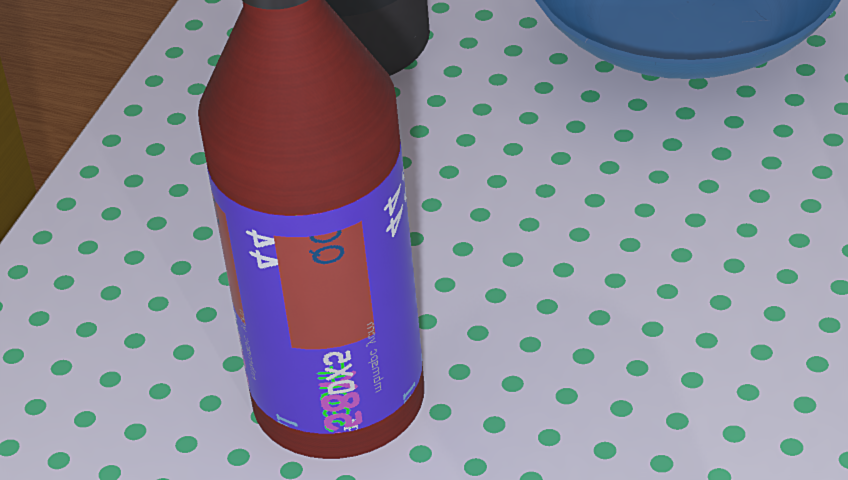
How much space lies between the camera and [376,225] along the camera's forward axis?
2.322 ft

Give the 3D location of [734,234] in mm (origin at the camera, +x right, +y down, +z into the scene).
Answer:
(131, -2, 852)

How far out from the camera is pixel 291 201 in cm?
68.6

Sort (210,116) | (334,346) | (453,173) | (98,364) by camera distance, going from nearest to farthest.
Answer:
(210,116) < (334,346) < (98,364) < (453,173)

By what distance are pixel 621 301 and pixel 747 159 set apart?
103 mm

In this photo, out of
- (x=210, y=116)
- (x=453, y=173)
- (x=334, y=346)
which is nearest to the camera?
(x=210, y=116)

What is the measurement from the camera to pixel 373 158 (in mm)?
689

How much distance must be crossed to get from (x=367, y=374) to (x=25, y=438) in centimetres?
14.6

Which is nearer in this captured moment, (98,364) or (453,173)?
(98,364)

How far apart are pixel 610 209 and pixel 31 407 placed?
25.7 centimetres

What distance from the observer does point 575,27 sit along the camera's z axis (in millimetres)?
939

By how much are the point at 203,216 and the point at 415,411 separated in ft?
0.50

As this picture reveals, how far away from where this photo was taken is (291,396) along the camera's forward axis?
29.80 inches

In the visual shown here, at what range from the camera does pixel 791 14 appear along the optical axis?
942 millimetres

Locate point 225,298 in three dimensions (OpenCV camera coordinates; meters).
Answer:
(-0.083, 0.024, 0.845)

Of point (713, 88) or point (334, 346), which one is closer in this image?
point (334, 346)

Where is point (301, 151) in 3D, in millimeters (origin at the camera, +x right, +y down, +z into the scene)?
(-41, -29, 674)

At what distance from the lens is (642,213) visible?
86.6cm

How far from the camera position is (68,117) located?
201.0 centimetres

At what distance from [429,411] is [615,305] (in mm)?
93

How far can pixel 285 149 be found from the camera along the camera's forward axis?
674mm

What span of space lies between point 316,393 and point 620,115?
23.5cm
